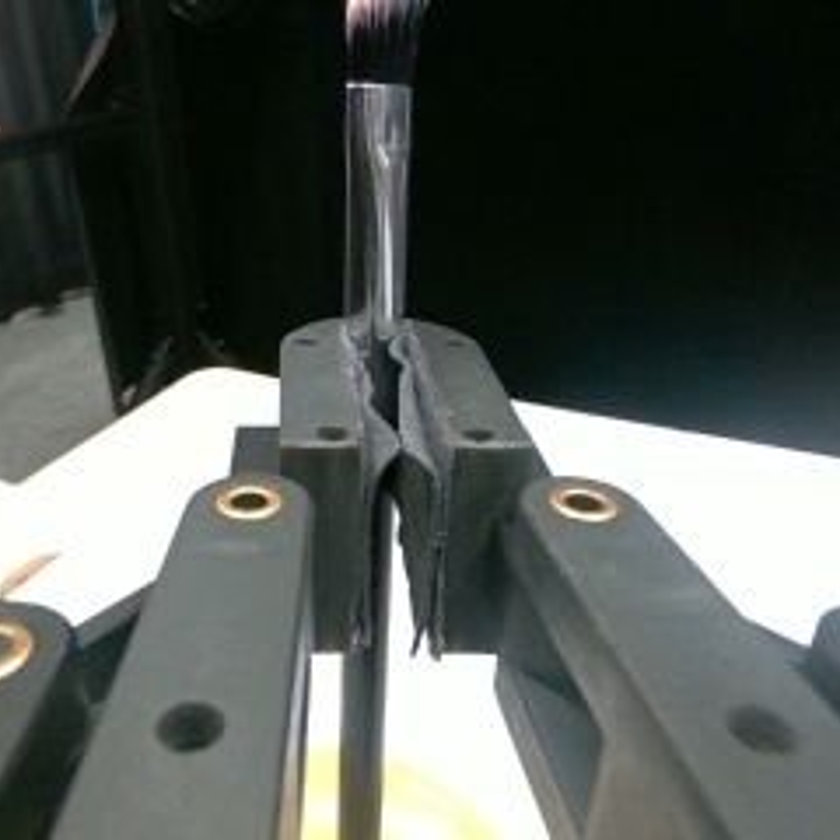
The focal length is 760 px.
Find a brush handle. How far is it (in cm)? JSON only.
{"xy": [376, 99], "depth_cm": 10.2}
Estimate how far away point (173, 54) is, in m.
1.16
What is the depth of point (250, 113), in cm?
112.2
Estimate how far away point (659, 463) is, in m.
0.43
